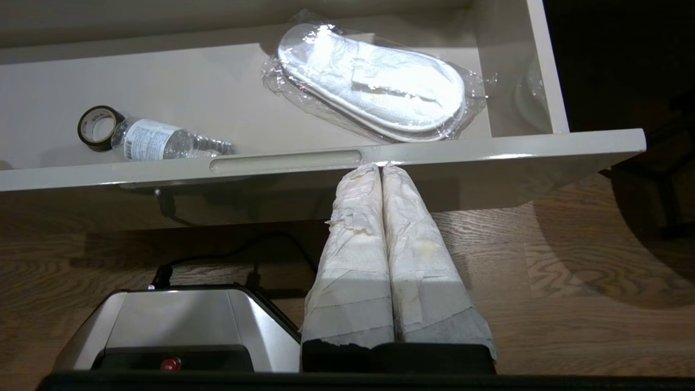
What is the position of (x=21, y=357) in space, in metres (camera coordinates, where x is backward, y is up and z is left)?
(-0.812, -0.373, 0.767)

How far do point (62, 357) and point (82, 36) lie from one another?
0.520 metres

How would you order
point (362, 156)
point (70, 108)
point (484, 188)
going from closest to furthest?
point (362, 156) < point (484, 188) < point (70, 108)

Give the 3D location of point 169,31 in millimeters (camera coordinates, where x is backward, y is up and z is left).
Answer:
(-542, 257, 283)

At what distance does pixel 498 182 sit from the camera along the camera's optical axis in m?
0.325

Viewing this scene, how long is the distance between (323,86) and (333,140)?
0.247 feet

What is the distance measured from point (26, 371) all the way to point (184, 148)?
0.802 m

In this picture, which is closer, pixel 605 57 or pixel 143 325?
pixel 143 325

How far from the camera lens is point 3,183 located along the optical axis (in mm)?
283

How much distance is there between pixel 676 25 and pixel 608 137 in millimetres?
1051

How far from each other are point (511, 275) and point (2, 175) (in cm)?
86.3

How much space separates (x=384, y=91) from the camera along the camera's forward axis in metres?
0.455

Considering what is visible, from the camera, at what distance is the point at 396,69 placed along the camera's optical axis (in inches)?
18.08

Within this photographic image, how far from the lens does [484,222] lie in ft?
2.741

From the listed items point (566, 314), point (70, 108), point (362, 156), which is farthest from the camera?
point (566, 314)

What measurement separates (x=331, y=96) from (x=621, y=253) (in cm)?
81.2

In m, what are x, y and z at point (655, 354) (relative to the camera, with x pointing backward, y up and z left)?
(-0.814, -0.367, -0.707)

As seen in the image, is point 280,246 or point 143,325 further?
point 280,246

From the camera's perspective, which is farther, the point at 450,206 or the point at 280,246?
the point at 280,246

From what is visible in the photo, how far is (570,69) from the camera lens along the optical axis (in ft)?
3.007

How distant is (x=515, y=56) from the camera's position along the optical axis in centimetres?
39.9

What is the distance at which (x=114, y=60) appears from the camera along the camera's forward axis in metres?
0.540

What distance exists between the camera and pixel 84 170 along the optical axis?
28.1 centimetres
